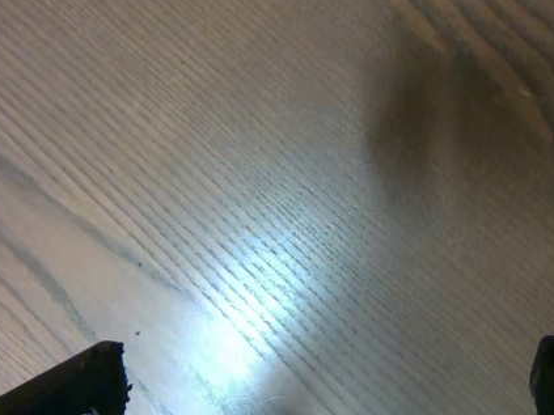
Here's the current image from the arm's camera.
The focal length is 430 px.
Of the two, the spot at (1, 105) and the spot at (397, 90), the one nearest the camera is the spot at (397, 90).
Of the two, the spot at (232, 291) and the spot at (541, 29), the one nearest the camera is the spot at (541, 29).
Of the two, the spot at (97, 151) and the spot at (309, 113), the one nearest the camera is the spot at (309, 113).
